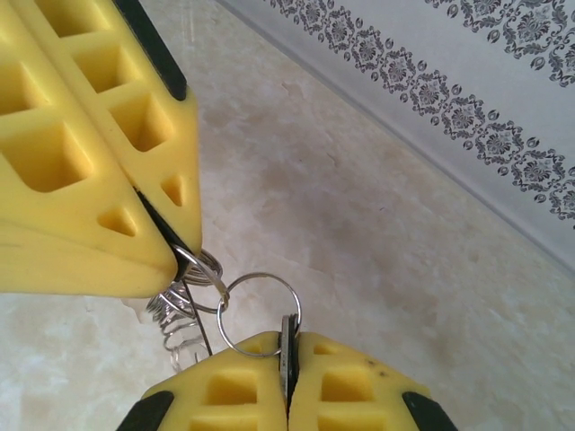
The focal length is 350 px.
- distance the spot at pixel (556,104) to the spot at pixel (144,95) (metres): 0.497
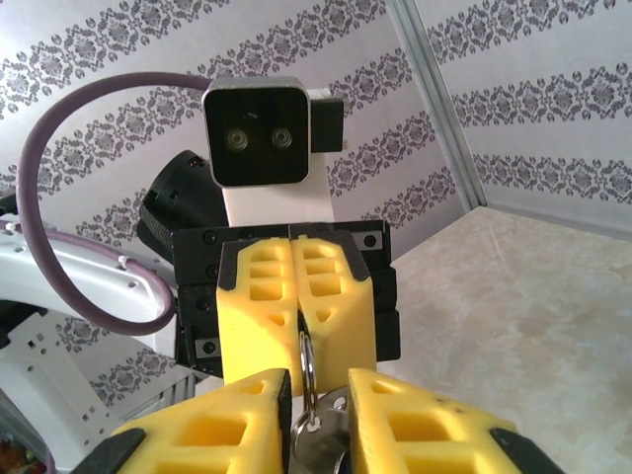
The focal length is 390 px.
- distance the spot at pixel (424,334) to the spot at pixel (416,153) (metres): 0.419
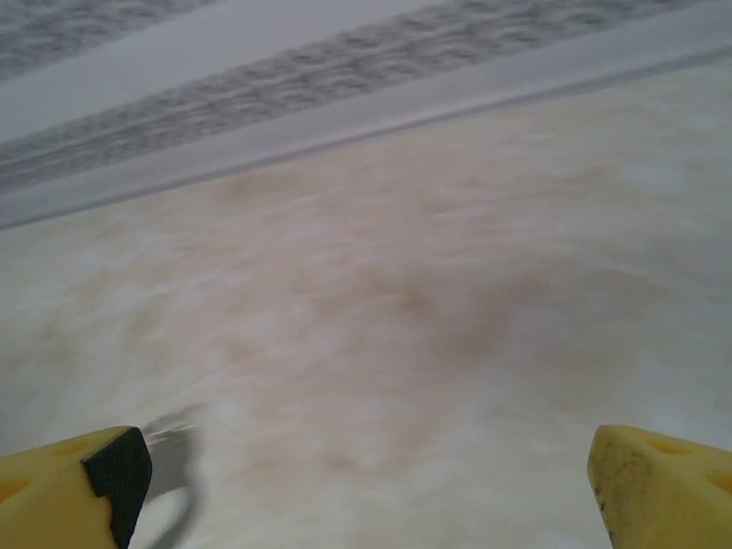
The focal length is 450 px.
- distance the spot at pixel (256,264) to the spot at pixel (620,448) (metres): 0.399
